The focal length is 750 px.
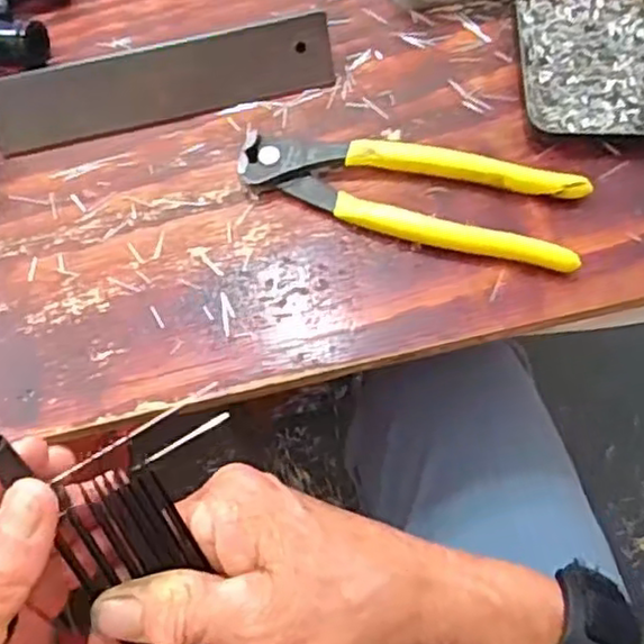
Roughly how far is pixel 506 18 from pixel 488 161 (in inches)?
3.71

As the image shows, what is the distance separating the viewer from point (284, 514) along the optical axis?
252 millimetres

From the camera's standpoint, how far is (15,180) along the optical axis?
1.255ft

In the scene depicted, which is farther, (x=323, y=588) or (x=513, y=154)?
(x=513, y=154)

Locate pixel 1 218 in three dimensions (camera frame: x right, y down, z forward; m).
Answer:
(-0.160, -0.051, 0.375)

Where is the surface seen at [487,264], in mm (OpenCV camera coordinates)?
(79, -27, 367)

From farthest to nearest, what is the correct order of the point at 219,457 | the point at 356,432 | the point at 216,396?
the point at 219,457, the point at 356,432, the point at 216,396

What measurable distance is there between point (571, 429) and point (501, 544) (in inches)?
26.95

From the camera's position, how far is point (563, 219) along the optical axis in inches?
14.78

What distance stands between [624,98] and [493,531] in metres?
0.244

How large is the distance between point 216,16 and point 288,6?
40 mm

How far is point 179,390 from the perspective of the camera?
344 mm

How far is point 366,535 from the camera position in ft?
0.833

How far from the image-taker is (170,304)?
357mm

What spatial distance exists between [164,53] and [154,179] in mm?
64

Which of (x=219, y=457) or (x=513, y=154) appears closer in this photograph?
(x=513, y=154)

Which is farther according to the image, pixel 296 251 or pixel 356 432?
pixel 356 432

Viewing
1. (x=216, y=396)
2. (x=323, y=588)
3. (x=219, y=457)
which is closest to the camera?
(x=323, y=588)

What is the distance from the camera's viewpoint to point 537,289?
0.361 m

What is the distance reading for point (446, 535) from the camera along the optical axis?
43.8cm

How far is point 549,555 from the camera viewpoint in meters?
0.433

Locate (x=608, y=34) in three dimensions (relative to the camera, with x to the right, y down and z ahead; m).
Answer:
(0.147, -0.148, 0.404)

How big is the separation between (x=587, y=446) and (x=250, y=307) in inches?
32.48
